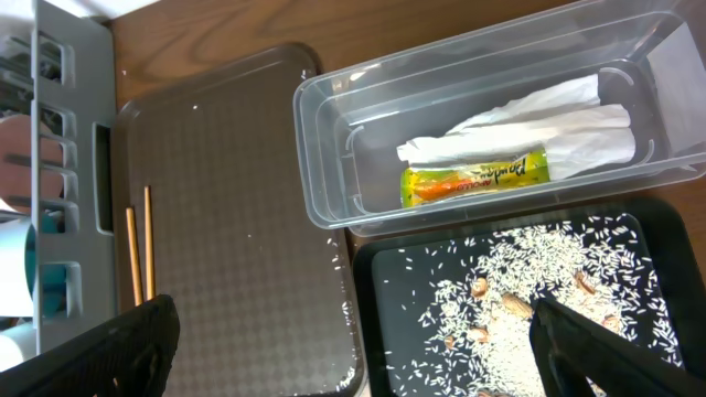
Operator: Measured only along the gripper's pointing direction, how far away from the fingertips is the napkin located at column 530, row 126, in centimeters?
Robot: The gripper's remaining advance to be level with the napkin located at column 530, row 126 is 25.7 centimeters.
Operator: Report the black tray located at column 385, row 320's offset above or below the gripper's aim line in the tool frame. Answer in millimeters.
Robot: The up/down offset of the black tray located at column 385, row 320 from the tool axis, in gripper coordinates, is 194 millimeters down.
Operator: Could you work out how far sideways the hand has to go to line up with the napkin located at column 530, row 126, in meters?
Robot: The left-right offset of the napkin located at column 530, row 126 with respect to the end effector is 0.165 meters to the right.
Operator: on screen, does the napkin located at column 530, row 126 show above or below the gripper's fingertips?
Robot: In the image, the napkin located at column 530, row 126 is above the gripper's fingertips.
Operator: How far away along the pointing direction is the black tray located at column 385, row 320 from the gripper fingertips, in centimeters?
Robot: The forward offset of the black tray located at column 385, row 320 from the gripper's fingertips along the gripper's pointing direction is 20.7 centimeters.
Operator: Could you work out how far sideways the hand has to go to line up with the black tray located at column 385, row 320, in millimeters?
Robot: To be in line with the black tray located at column 385, row 320, the fingertips should slide 35 millimeters to the right.
